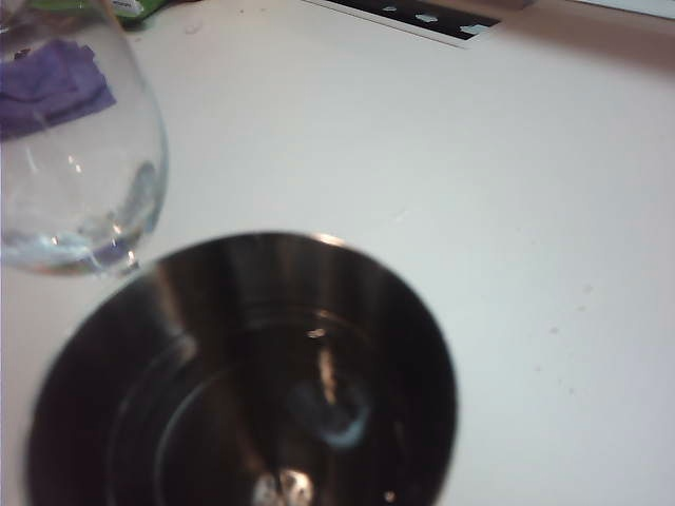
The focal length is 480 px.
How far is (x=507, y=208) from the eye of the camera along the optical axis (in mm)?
310

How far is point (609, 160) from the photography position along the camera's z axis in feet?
1.078

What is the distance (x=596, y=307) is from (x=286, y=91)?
1.115 ft

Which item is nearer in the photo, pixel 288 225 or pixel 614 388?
pixel 614 388

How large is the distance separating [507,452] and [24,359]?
10.45 inches

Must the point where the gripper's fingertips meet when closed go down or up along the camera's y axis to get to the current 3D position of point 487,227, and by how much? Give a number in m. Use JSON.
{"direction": "up", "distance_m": 0.052}

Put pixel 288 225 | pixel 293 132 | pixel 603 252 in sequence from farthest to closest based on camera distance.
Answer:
pixel 293 132 > pixel 288 225 > pixel 603 252

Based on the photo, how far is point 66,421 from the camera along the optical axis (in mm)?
191

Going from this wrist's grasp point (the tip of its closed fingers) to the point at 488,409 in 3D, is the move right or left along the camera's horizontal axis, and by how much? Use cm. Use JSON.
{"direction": "right", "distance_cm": 7.6}

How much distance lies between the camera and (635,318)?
24.3cm

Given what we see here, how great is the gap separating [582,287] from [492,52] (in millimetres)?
294

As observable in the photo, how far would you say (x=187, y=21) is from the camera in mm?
648

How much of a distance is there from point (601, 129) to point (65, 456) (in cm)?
38.1

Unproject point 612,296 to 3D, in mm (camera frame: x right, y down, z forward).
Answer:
(141, 24, 254)

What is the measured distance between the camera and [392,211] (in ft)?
1.060

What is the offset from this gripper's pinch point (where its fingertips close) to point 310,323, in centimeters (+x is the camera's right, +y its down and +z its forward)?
(-0.7, -0.2, 13.6)

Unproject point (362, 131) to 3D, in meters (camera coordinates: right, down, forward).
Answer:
(0.016, -0.100, 0.398)

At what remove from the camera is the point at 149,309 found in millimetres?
219

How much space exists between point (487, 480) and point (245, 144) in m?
0.314

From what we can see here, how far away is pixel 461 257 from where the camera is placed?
28.6 cm

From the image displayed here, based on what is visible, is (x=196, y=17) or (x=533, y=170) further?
(x=196, y=17)

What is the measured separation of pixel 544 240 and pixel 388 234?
0.306ft

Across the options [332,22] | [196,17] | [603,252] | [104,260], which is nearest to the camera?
[104,260]

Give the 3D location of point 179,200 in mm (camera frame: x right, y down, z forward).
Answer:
(-124, -38, 365)

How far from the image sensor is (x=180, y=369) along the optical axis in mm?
219

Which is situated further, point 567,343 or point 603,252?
point 603,252

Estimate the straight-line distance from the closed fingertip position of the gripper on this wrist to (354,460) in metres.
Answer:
0.127
